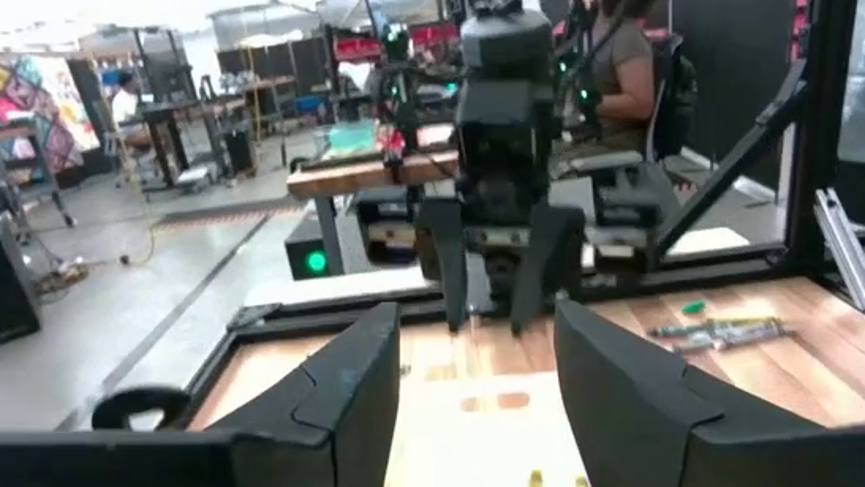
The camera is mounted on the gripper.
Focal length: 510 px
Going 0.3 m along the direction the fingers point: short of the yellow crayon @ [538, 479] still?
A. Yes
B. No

B

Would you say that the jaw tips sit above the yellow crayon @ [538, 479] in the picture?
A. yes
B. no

A

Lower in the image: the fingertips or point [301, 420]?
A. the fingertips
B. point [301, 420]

B

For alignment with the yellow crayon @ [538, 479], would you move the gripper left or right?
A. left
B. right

B

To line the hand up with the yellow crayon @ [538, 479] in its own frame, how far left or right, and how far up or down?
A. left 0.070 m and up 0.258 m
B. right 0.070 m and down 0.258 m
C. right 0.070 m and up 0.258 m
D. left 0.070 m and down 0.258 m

B

